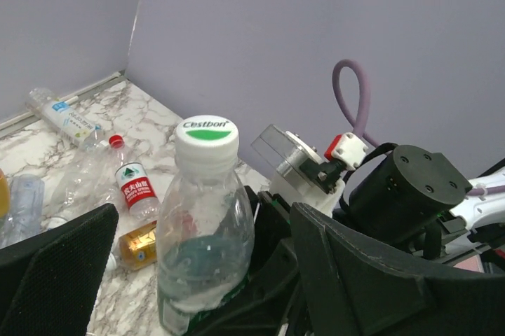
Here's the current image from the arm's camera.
Operator: To get the bottle at x=52, y=110 out of the picture by the longest sideways route, do I slide it left or right?
Robot: right
Operator: Would a person facing the camera need to reach to their right to get the bottle at x=52, y=110?
Robot: yes
Operator: With sorted(objs, key=lambda o: o.x), would the marble appear after or before a detection at the image's centre column?
Robot: before
Operator: To fix the centring error on the marble, should the camera be rotated left or right?
Robot: left
